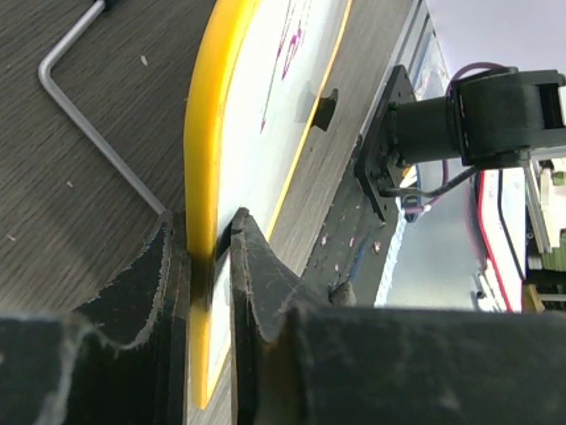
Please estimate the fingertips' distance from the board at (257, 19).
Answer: Looks like 7.5 cm.
